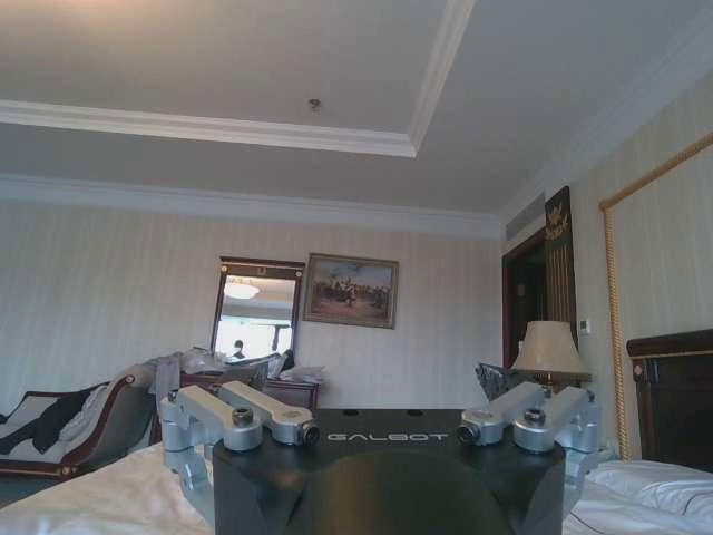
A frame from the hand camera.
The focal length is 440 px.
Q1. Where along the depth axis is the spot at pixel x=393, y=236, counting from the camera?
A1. approximately 4.04 meters

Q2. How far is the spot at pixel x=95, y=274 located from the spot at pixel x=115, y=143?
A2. approximately 1.26 meters

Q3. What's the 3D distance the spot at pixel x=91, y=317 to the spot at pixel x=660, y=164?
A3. approximately 4.18 meters

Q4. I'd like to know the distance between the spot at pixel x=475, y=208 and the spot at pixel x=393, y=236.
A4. approximately 0.78 meters

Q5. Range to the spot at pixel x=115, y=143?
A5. approximately 3.23 meters

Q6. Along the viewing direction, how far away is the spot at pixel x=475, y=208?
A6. approximately 3.99 meters

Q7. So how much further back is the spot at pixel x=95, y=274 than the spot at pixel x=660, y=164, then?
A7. approximately 1.77 meters

